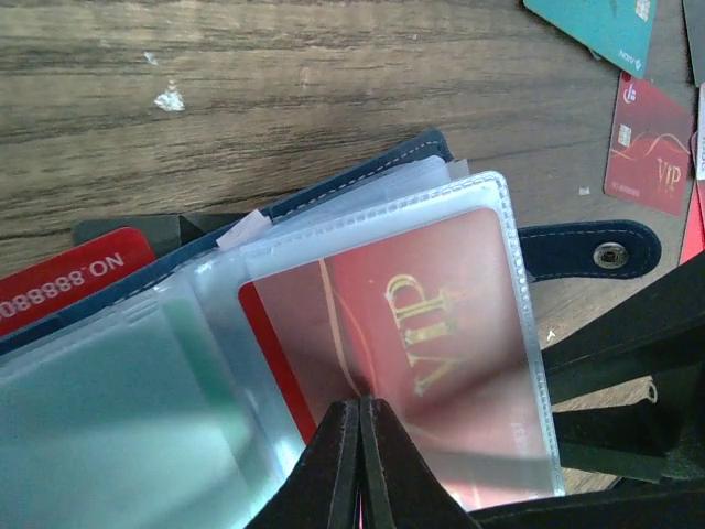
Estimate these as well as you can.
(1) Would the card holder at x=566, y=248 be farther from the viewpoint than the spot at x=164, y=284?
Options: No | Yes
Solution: Yes
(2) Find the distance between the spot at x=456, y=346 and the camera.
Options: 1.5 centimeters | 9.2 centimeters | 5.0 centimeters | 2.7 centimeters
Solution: 9.2 centimeters
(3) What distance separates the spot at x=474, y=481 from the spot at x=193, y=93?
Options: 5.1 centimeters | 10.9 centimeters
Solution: 10.9 centimeters
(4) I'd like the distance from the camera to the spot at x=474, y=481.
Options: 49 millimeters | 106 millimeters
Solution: 106 millimeters
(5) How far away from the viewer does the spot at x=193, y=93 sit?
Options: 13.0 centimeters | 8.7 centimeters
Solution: 8.7 centimeters
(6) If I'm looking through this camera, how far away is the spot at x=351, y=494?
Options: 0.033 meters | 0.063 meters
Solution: 0.063 meters
